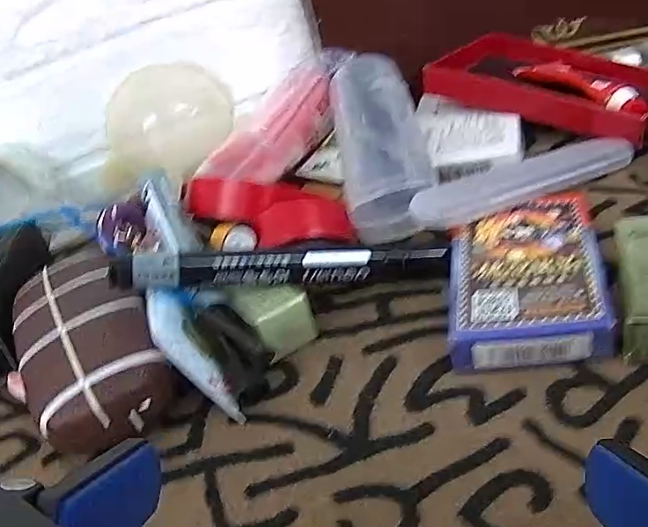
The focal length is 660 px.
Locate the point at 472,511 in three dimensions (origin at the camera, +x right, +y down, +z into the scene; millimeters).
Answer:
(40, 68, 172)

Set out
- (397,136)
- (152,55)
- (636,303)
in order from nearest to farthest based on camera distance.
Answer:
(636,303), (397,136), (152,55)

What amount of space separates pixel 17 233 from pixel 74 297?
96mm

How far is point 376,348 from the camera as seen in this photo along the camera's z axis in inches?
9.41

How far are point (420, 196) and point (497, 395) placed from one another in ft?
0.295

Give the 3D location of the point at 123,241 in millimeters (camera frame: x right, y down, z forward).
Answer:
(-86, -10, 276)

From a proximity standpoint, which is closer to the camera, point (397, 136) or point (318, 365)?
point (318, 365)

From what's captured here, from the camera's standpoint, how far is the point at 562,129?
339mm

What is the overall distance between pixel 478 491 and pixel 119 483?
0.107 m

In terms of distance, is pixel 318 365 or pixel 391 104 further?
pixel 391 104

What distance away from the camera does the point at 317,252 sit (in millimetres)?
251

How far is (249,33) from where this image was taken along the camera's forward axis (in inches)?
15.67

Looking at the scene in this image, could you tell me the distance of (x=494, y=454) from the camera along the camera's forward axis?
18.6 cm

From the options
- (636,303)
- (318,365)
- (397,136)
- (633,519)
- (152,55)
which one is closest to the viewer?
(633,519)

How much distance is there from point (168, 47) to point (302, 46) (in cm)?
8.4

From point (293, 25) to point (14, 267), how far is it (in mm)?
223

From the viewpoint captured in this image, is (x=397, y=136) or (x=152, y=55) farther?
(x=152, y=55)

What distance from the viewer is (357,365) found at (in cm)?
23.4

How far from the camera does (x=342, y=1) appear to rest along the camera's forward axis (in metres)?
0.391

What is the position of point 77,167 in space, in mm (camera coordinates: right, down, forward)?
(-157, -62, 401)

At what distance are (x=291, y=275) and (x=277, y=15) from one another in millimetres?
218

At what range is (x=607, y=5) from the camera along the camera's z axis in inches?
16.64

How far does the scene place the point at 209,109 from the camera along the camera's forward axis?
389mm
